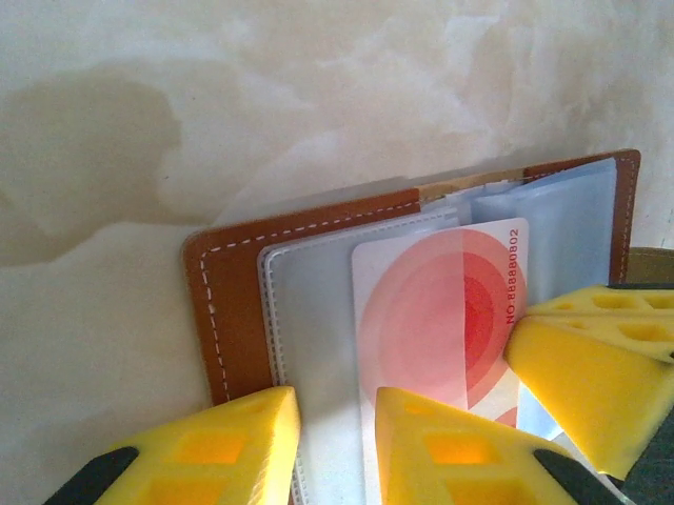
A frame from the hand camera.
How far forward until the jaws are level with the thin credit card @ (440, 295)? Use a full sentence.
Along where the gripper points, the separation between its tips and the thin credit card is 2.1 cm.

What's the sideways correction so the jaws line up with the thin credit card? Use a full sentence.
Taken left-right from the claw, the thin credit card is located 2.7 cm right.

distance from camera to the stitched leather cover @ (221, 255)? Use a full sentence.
From where the picture was taken, the stitched leather cover @ (221, 255) is about 8.0 cm away.

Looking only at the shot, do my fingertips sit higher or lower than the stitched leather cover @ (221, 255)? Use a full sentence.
In the shot, the fingertips appear lower than the stitched leather cover @ (221, 255).

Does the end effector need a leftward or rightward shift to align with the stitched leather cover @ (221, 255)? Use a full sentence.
To line up with the stitched leather cover @ (221, 255), the gripper must shift left.

